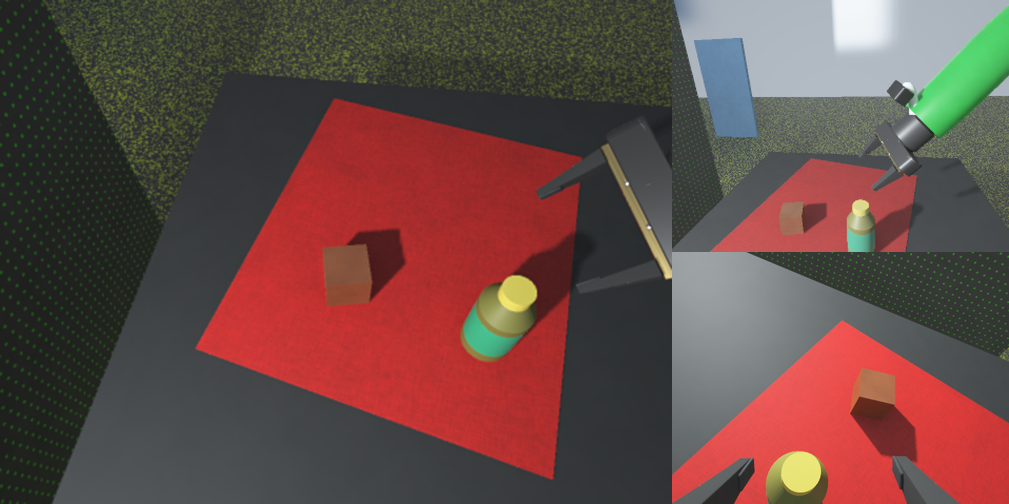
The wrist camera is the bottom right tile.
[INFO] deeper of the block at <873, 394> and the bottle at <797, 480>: The block.
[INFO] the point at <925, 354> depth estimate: 46.4 cm.
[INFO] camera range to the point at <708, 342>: 37.0 cm.
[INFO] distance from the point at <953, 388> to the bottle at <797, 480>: 33.7 cm.
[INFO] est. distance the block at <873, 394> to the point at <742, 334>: 23.3 cm.
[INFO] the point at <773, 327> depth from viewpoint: 41.7 cm.
